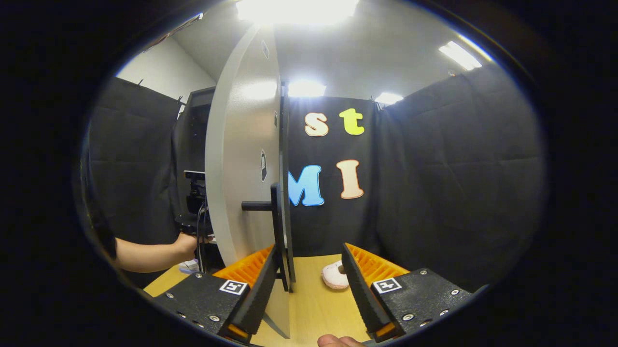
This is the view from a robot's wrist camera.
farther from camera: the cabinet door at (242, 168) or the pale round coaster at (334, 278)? pale round coaster
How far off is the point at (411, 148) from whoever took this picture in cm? 78.3
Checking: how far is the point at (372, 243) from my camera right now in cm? 94.3
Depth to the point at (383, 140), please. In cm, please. 101.3
